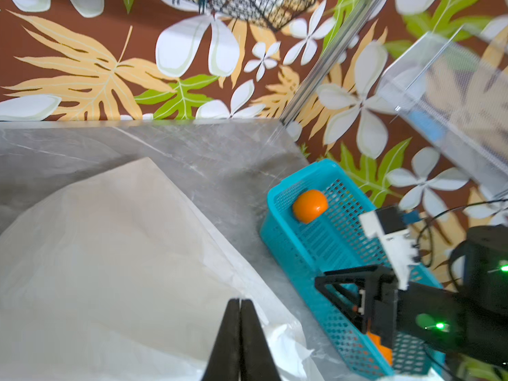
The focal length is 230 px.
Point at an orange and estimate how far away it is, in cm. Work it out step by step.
Pixel: (309, 207)
Opposite edges: (295, 217), (323, 194)
Size in the image = √((323 - 295)² + (217 - 194)²) = 36 px
True size ≈ 7.5 cm
Depth = focal length · true size / size in the image = 230 · 7.5 / 36 = 47.9 cm
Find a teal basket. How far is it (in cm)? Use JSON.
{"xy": [325, 245], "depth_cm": 52.5}
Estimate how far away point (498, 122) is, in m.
0.417
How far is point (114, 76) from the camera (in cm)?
41.4
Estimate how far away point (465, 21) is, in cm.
43.4
